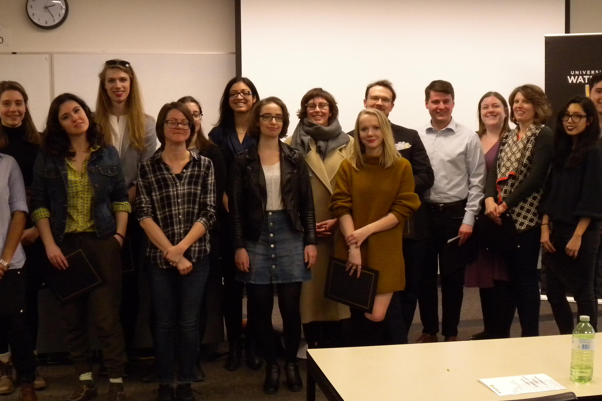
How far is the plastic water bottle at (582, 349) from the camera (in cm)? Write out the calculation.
Endpoints: (585, 315), (580, 383)
Actual size ~ 18.0 cm
Size in the image = sqrt((585 - 580)**2 + (383 - 315)**2) = 68 px
Focal length ~ 720 px
Depth = focal length * actual size / size in the image = 720 * 18.0 / 68 = 190.6 cm
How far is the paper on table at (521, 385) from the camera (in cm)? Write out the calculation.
Endpoints: (478, 380), (565, 387)
Actual size ~ 23.0 cm
Size in the image = sqrt((565 - 478)**2 + (387 - 380)**2) = 87 px
Depth = focal length * actual size / size in the image = 720 * 23.0 / 87 = 190.3 cm
